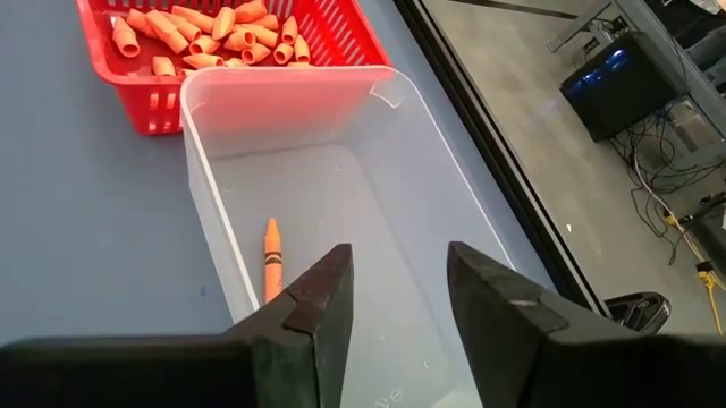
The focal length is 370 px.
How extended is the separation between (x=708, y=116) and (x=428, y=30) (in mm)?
2432

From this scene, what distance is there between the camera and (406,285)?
22.8cm

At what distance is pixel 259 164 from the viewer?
0.717 feet

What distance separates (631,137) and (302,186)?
2.719 metres

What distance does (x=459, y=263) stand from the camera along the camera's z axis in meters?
0.091

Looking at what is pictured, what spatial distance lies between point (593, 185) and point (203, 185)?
2301 mm

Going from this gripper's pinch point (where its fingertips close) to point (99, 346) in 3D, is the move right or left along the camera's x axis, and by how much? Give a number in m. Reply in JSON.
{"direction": "left", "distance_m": 0.036}

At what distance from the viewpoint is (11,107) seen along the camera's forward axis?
0.566 ft

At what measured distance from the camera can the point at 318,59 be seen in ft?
0.879

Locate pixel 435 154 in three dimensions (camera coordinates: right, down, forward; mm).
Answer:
(40, -28, 207)

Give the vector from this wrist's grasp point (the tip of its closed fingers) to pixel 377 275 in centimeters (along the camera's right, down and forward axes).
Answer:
(-0.3, 2.5, 11.2)

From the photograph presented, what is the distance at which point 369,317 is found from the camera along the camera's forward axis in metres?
0.207

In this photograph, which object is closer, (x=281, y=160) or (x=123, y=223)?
(x=123, y=223)

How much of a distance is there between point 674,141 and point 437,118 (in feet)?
8.636

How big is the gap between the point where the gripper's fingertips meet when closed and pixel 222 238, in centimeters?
6.9

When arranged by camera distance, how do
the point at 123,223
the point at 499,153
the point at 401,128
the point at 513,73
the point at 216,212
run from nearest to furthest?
the point at 216,212, the point at 123,223, the point at 401,128, the point at 499,153, the point at 513,73

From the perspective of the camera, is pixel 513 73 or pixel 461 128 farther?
pixel 513 73

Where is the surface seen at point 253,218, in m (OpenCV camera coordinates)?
(-0.061, 0.007, 0.202)

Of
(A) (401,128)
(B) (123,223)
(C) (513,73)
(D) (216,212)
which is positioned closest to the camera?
(D) (216,212)

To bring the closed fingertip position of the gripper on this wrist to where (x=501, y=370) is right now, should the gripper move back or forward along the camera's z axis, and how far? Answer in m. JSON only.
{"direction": "back", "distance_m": 0.037}

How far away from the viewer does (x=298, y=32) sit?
27.7 centimetres

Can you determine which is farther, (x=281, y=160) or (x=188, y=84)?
(x=281, y=160)

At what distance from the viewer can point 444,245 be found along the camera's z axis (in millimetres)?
216

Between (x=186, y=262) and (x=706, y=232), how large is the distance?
296.7cm

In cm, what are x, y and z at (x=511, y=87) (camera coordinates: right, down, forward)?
(83.0, -66.4, 207.5)

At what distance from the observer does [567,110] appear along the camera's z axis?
2.272 metres

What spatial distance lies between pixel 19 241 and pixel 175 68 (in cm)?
12.3
